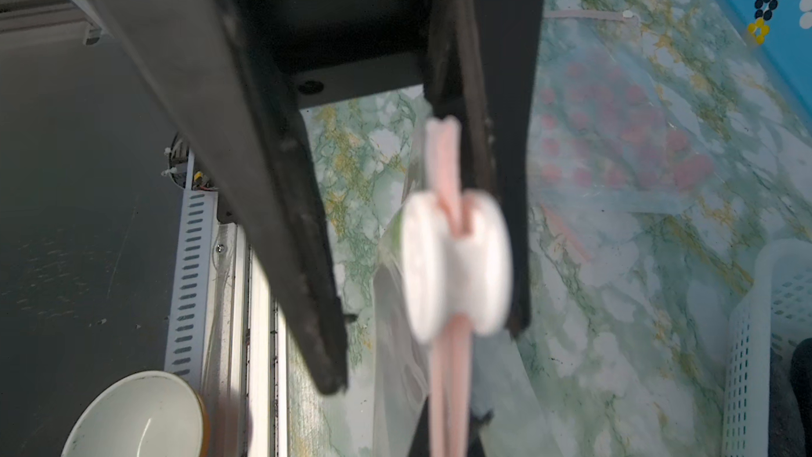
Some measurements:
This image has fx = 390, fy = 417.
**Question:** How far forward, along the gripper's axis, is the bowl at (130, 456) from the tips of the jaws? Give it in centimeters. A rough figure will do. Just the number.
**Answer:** 16

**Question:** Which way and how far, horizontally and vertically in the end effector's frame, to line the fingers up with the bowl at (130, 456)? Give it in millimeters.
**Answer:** left by 288, down by 283

